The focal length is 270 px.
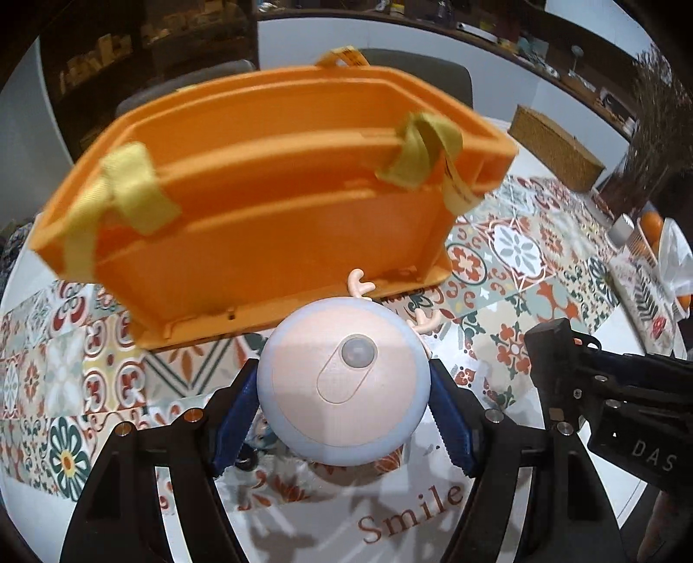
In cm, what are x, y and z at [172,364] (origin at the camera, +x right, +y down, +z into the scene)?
(-14.2, 5.8, 18.3)

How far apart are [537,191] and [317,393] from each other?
1.673 ft

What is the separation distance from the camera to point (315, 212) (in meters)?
0.127

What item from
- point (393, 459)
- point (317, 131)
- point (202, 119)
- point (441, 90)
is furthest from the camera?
point (441, 90)

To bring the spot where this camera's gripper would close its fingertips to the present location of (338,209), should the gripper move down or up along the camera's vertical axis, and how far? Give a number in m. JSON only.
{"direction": "up", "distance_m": 0.077}

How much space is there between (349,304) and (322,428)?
5.2 centimetres

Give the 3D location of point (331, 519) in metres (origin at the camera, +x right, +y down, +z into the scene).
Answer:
(-0.008, 0.156, 0.135)

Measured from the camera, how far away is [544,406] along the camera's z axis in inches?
4.56

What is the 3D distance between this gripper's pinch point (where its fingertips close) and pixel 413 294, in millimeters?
125

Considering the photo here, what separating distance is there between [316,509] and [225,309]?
164mm

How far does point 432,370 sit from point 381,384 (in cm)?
2.7

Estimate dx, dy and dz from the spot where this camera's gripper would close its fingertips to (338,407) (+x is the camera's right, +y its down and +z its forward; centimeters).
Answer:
(-0.1, 0.6, -4.0)

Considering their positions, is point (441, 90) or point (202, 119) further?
point (441, 90)

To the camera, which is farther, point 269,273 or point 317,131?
point 317,131

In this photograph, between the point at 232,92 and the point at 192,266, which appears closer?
the point at 192,266

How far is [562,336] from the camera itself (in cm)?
10.7

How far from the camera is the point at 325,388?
93 mm

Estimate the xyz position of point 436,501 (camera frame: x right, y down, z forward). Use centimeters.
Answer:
(6.9, 15.2, 14.3)

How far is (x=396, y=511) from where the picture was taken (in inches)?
5.51

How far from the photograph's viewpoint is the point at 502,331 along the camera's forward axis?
219 millimetres

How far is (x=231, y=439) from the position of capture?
0.076 m

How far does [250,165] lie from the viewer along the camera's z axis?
89mm

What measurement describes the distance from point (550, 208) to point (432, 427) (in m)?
0.423

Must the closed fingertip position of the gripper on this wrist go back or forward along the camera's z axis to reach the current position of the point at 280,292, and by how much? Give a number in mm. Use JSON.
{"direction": "forward", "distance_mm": 64}

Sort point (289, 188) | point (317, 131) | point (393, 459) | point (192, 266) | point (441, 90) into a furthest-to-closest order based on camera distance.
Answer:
point (441, 90) → point (317, 131) → point (393, 459) → point (192, 266) → point (289, 188)

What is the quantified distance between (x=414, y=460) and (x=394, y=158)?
0.622ft

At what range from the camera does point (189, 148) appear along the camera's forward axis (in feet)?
0.683
